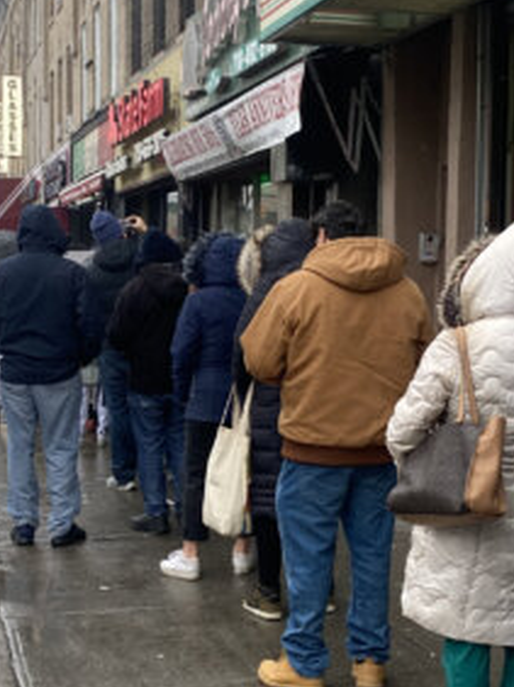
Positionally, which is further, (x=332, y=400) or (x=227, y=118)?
(x=227, y=118)

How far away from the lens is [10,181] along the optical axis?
4153 cm

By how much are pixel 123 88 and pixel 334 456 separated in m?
18.5

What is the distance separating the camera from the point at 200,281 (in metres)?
6.40

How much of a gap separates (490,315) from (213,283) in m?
2.86

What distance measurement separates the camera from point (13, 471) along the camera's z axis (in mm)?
6953

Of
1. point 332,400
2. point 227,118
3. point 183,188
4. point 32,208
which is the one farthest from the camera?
point 183,188

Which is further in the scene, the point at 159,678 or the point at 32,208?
the point at 32,208

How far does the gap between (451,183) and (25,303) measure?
360 cm

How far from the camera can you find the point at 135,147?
19738 mm

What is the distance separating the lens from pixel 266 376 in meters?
4.54

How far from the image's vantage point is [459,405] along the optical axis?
142 inches

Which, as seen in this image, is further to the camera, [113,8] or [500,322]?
[113,8]

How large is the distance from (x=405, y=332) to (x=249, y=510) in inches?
55.2

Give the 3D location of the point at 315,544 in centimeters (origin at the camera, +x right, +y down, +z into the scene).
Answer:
(21, 75, 450)

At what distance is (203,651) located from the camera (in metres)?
5.16

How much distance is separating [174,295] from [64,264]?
68 centimetres

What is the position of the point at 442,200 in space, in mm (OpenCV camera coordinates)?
(1525, -1182, 10070)

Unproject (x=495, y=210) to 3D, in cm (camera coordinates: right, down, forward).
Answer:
(171, -96, 877)

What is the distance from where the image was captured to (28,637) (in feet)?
17.4

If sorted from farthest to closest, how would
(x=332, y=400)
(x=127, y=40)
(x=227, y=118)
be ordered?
1. (x=127, y=40)
2. (x=227, y=118)
3. (x=332, y=400)

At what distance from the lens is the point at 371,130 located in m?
10.9

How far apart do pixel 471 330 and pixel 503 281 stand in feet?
0.57
